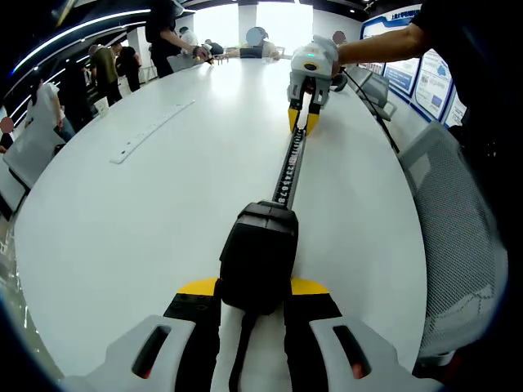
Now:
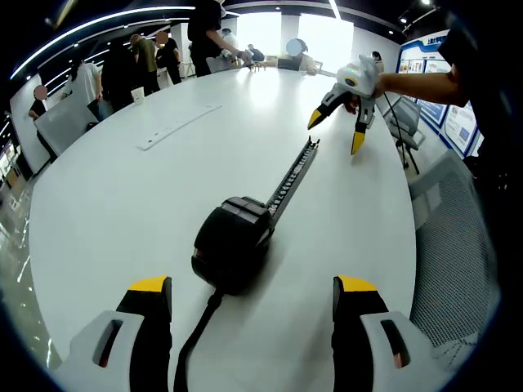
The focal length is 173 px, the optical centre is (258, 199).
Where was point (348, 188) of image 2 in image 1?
[343, 170]
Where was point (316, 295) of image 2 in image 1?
[341, 284]
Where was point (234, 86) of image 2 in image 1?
[201, 81]
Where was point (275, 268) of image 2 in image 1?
[296, 267]
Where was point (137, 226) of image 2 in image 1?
[131, 253]
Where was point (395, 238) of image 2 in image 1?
[396, 213]
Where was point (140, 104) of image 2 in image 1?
[105, 116]
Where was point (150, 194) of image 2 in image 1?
[136, 213]
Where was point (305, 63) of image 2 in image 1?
[267, 49]
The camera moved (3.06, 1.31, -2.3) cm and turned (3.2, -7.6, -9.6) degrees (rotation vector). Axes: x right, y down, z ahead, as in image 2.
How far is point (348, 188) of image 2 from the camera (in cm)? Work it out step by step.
Match in image 1: (343, 170)
Lens distortion: too large to triangulate
Estimated depth: about 27.9 cm
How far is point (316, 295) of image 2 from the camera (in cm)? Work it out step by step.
Match in image 1: (341, 284)
Lens distortion: too large to triangulate
Estimated depth: about 16.9 cm
